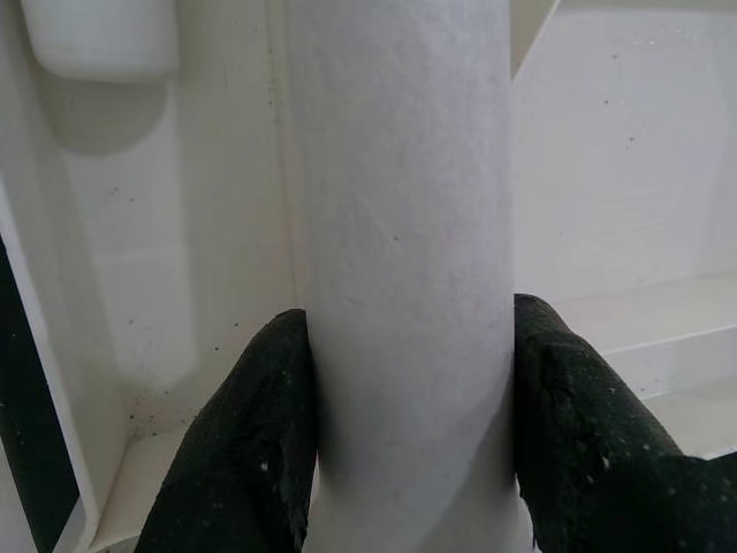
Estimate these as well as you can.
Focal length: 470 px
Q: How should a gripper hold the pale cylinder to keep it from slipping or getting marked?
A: Grip it evenly from both sides with gentle, steady pressure.
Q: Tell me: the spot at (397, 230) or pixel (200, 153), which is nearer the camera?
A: the spot at (397, 230)
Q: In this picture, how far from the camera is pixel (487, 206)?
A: roughly 7.0 centimetres
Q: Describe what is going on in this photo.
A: Two dark gripper fingers are on either side of a smooth, whitish cylinder that runs down the middle of the view. Behind it is an off-white surface with raised edges and scattered dark specks, and part of another rounded white object shows at the top left.
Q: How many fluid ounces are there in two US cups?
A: 16 fluid ounces
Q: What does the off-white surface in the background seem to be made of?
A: Smooth, hard plastic or painted metal
